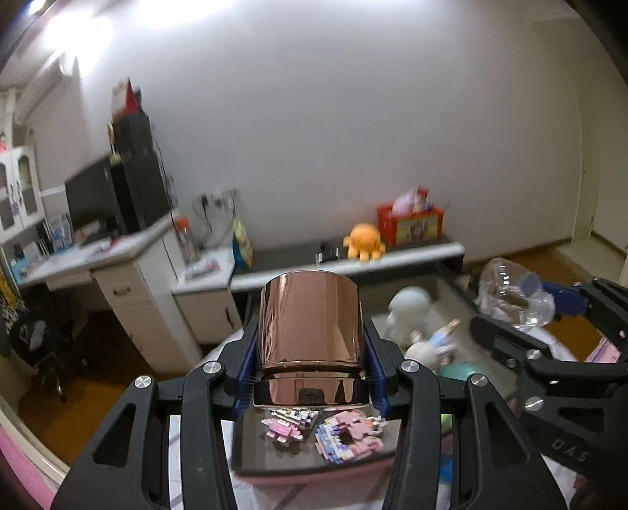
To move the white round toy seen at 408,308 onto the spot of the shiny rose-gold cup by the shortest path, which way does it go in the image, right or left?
Left.
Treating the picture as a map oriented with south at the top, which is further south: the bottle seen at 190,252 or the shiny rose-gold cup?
The bottle.
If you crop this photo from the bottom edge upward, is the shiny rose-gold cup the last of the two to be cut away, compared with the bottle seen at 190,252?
No.
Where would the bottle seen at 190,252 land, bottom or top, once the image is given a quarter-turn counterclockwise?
Bottom.
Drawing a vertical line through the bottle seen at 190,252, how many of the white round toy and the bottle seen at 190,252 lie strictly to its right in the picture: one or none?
One.
